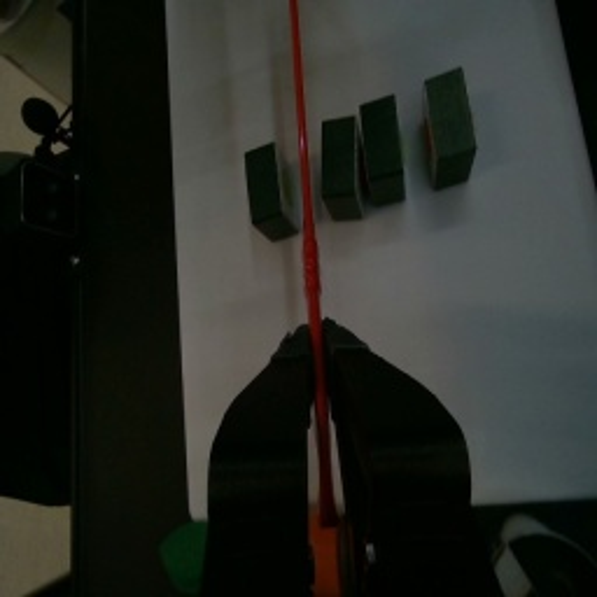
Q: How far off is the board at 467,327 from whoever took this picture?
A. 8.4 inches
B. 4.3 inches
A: A. 8.4 inches
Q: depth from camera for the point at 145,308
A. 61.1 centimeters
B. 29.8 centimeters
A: B. 29.8 centimeters
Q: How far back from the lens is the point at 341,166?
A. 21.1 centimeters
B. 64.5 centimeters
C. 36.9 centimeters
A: A. 21.1 centimeters
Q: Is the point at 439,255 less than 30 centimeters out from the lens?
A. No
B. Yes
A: B. Yes
